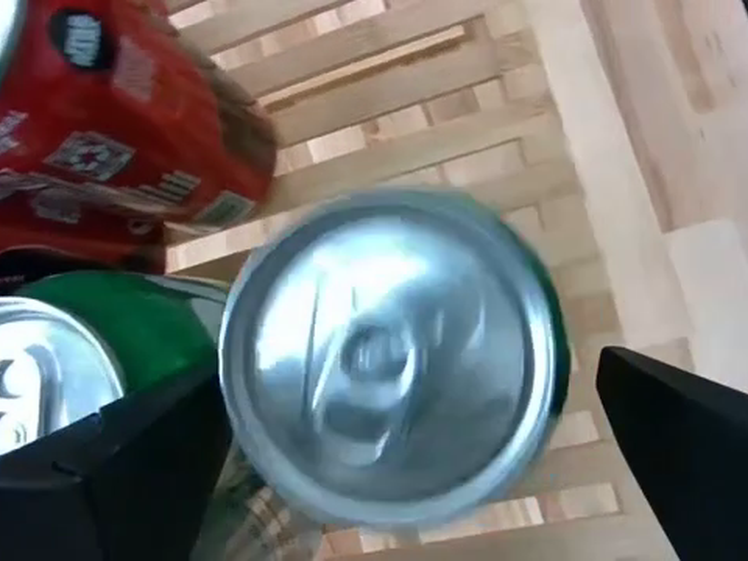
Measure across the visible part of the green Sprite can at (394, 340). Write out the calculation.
True span ≈ 5.4 cm
Endpoints: (394, 189), (394, 527)
Apparent span = 527 - 189 = 338 px
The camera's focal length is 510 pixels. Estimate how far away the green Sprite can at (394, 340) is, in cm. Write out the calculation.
Depth = focal length · true span / apparent span = 510 · 5.4 / 338 = 8.1 cm
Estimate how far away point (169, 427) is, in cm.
7.6
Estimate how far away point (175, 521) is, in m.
0.079
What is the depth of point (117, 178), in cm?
14.6
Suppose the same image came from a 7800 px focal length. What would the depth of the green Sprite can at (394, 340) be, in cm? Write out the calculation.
Depth = focal length · true span / apparent span = 7800 · 5.4 / 338 = 124.6 cm
